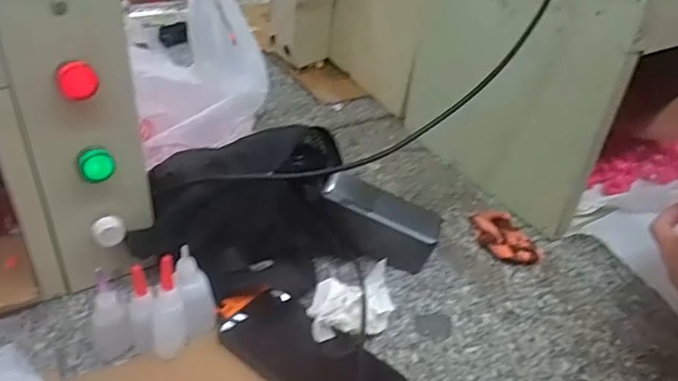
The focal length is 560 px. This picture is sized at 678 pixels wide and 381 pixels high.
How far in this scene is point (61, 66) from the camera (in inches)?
16.05

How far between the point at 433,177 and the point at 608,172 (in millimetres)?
230

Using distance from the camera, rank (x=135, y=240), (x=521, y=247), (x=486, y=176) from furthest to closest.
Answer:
1. (x=486, y=176)
2. (x=521, y=247)
3. (x=135, y=240)

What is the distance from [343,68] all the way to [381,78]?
8.9 cm

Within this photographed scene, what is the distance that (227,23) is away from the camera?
2.264 feet

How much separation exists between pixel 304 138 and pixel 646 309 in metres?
0.410

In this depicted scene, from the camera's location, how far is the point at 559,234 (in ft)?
2.156

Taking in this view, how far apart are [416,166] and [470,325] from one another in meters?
0.279

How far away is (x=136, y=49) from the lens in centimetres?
69.0

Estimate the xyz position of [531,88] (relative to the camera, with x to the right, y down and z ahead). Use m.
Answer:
(0.210, -0.112, 0.610)

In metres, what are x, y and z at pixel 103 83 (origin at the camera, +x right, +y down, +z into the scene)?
(-0.183, -0.083, 0.434)

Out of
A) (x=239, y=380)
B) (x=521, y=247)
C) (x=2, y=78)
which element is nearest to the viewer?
(x=2, y=78)

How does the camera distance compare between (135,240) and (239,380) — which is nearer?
(239,380)

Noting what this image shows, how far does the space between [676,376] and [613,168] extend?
300 millimetres

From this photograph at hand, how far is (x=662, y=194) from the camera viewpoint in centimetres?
70.6

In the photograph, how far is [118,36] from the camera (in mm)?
422

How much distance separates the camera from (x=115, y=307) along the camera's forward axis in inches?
18.14

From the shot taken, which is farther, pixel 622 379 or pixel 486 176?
pixel 486 176

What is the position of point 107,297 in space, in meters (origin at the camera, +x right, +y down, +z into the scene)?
(-0.189, 0.087, 0.455)

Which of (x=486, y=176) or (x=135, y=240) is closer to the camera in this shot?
(x=135, y=240)

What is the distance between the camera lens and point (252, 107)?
0.711 meters

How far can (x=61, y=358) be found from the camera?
475 mm

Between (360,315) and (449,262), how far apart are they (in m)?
0.151
